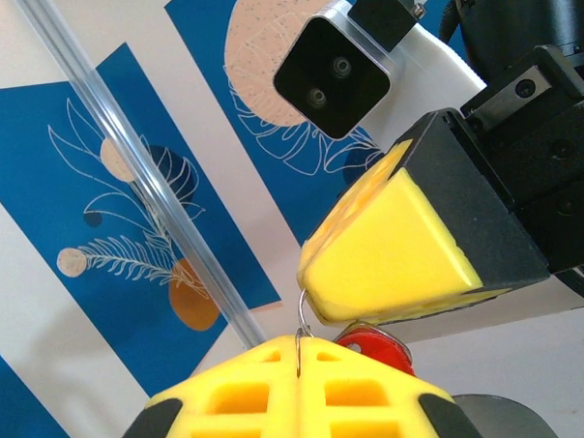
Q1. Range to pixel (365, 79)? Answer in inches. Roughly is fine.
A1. 6 inches.

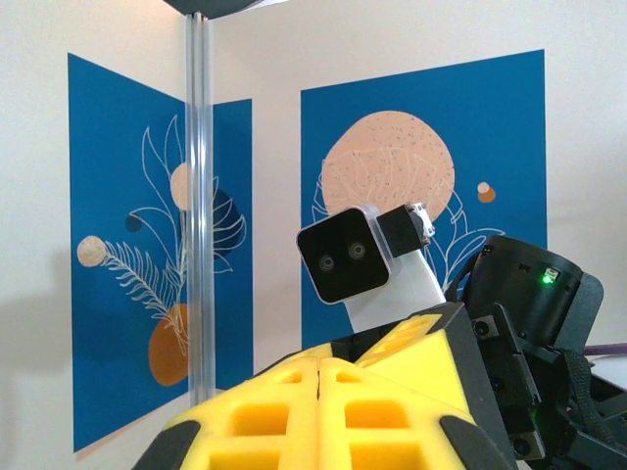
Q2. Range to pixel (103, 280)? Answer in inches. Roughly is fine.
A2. 25 inches.

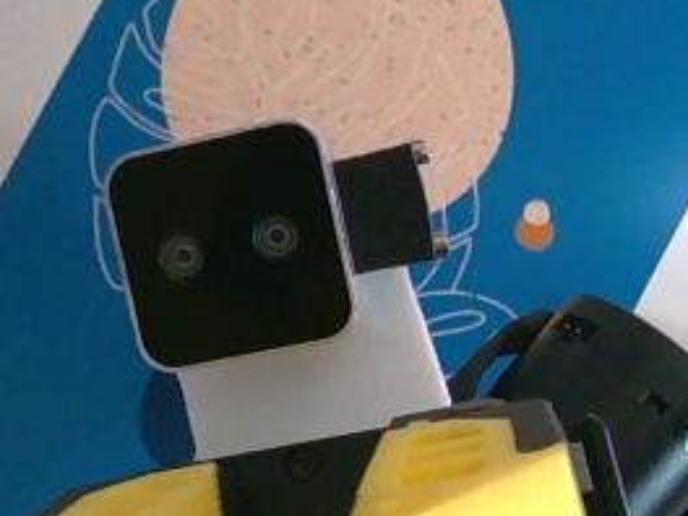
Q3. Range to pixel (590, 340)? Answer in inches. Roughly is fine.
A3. 10 inches.

